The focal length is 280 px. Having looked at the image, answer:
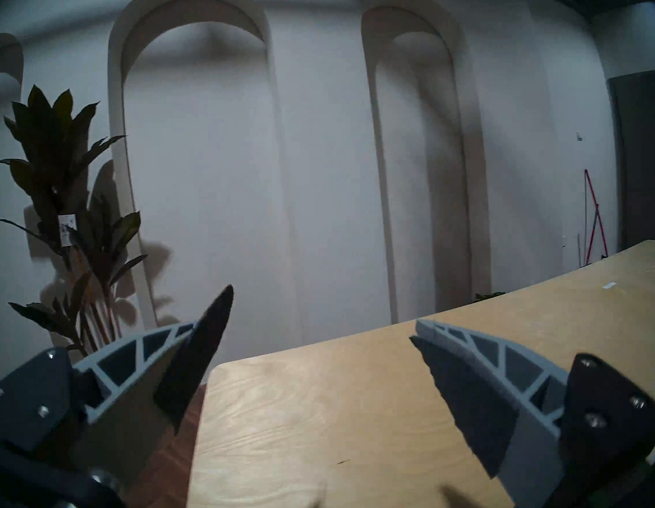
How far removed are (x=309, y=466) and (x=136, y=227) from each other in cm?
125.8

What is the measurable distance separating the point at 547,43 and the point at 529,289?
3191mm

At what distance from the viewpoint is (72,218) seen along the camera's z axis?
0.966m

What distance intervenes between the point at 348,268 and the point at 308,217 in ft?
1.152

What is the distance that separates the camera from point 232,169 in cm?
145.4

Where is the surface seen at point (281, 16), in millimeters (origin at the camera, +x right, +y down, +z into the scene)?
(-227, -1201, 1241)

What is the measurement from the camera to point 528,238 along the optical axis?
193.7 centimetres

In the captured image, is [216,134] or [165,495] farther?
[216,134]

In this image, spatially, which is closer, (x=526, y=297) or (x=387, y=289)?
(x=526, y=297)

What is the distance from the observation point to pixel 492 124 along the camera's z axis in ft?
5.626

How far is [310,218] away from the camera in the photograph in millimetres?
1425

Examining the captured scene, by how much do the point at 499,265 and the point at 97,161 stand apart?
2.396 meters

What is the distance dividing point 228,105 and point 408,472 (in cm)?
165.0

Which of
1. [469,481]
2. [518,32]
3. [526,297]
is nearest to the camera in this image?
[469,481]

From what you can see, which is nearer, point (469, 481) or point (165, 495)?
point (469, 481)

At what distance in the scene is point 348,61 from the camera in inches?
54.19

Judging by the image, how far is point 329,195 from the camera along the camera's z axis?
143.9cm

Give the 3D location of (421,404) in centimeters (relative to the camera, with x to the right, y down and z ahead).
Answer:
(8.8, 14.2, 25.6)

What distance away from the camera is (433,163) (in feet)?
5.993

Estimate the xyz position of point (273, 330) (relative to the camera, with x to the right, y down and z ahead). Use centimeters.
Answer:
(-31.4, 45.0, 163.6)

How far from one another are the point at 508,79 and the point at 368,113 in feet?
3.915

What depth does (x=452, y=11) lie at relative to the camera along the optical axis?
153.2 cm

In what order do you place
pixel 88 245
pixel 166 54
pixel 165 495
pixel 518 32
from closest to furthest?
pixel 165 495 < pixel 88 245 < pixel 166 54 < pixel 518 32
